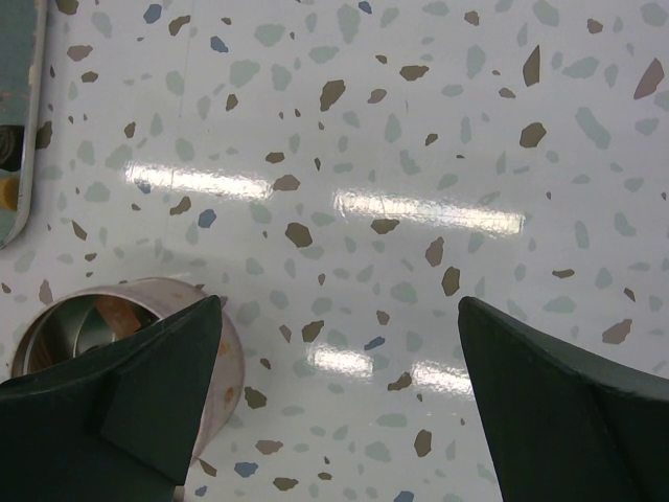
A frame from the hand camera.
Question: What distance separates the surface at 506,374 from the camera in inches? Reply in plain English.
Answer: Seen from the camera, the surface at 506,374 lies at a depth of 4.2 inches.

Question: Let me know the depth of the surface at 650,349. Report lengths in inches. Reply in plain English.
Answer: Looking through the camera, the surface at 650,349 is about 10.8 inches away.

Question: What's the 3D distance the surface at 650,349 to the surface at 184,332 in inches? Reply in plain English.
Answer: The distance separating the surface at 650,349 and the surface at 184,332 is roughly 11.9 inches.

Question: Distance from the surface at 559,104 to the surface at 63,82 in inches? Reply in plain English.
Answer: A string stretched from the surface at 63,82 to the surface at 559,104 would measure 14.3 inches.

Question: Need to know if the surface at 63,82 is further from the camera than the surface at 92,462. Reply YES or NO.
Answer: YES

